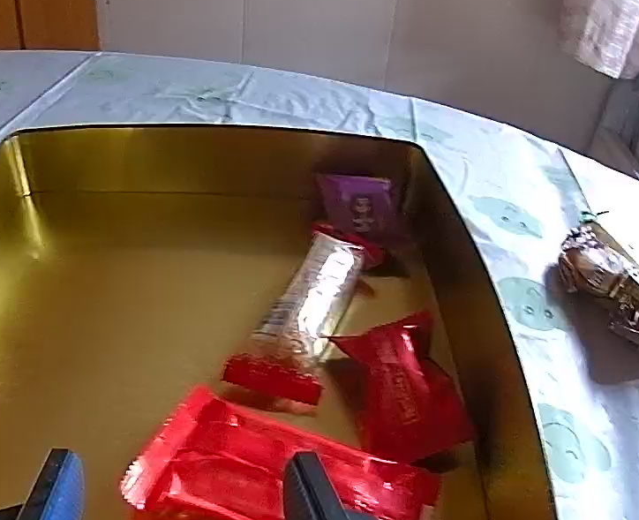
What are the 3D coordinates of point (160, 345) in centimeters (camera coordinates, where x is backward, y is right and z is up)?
(-25.5, -7.7, -4.2)

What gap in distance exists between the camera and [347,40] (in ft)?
4.385

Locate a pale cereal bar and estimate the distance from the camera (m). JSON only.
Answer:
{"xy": [313, 301], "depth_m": 0.259}

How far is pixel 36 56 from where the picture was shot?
1.808 ft

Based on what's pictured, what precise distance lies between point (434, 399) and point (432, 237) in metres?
0.118

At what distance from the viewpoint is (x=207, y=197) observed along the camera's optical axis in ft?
1.164

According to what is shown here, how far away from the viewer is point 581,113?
1331 mm

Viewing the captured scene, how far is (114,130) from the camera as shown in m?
0.323

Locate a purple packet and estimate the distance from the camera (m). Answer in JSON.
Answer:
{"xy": [362, 208], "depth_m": 0.324}

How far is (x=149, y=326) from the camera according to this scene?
26.3cm

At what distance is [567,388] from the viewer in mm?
278

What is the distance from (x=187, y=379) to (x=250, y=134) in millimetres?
166

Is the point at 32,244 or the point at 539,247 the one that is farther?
the point at 539,247

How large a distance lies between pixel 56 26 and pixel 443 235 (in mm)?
1227

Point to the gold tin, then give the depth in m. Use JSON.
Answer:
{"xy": [462, 267], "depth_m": 0.277}

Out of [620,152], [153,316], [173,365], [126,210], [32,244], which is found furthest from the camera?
[620,152]

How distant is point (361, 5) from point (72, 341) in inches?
49.54

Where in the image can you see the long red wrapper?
(274, 486)

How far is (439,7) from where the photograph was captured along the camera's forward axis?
1.246 meters

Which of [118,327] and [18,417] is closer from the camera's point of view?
[18,417]

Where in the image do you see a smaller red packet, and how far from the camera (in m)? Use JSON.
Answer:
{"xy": [406, 394], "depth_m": 0.233}

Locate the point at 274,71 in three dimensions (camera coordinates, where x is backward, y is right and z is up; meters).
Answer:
(-0.546, -0.040, 0.198)
